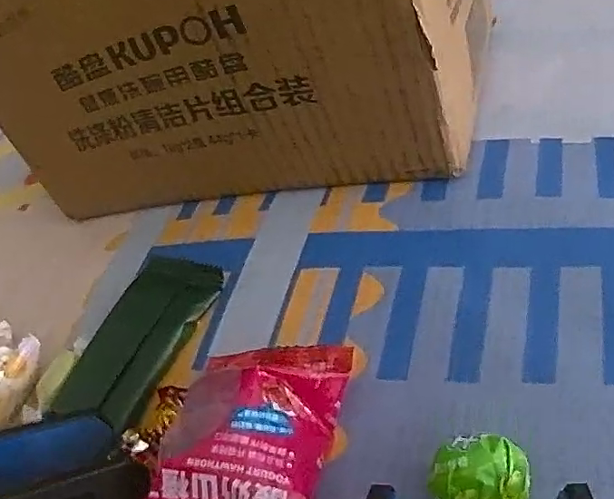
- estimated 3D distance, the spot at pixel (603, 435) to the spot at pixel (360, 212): 0.130 meters.
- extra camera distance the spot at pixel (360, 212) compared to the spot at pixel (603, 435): 0.097 meters.
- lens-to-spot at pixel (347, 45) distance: 0.182 meters.
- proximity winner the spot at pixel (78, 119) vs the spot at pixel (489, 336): The spot at pixel (489, 336).
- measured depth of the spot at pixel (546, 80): 0.249 meters.
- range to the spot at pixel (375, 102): 0.197 meters.
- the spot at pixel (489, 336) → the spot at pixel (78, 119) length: 0.208 meters.
